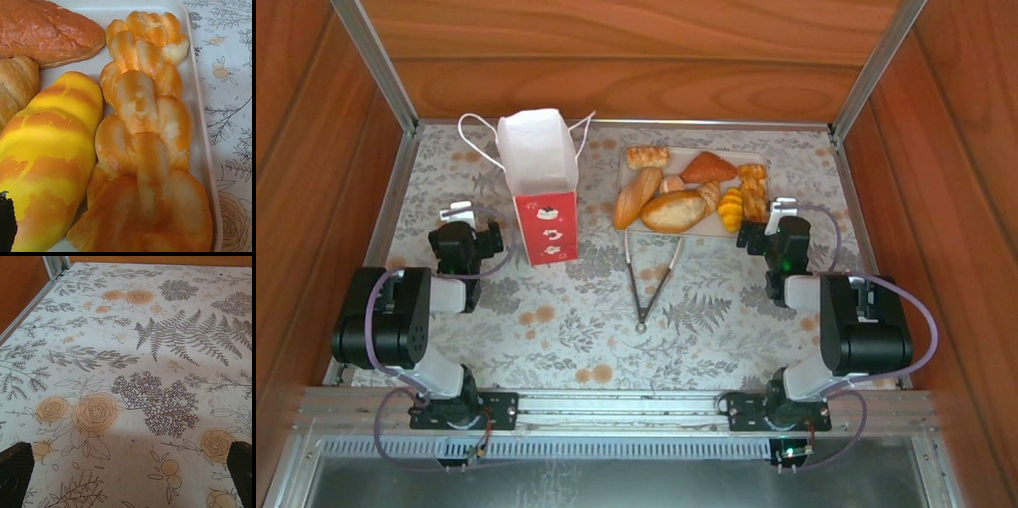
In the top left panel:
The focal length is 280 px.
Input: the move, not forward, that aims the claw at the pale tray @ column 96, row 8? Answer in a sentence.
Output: Shift it 5.0 cm to the left and 4.4 cm up.
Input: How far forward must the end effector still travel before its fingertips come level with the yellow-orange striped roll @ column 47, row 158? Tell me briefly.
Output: Roughly 5.0 cm.
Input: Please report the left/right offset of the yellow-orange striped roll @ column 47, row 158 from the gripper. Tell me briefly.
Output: Close to 5.2 cm to the left.
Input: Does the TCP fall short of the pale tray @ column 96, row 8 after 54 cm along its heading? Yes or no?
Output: No.
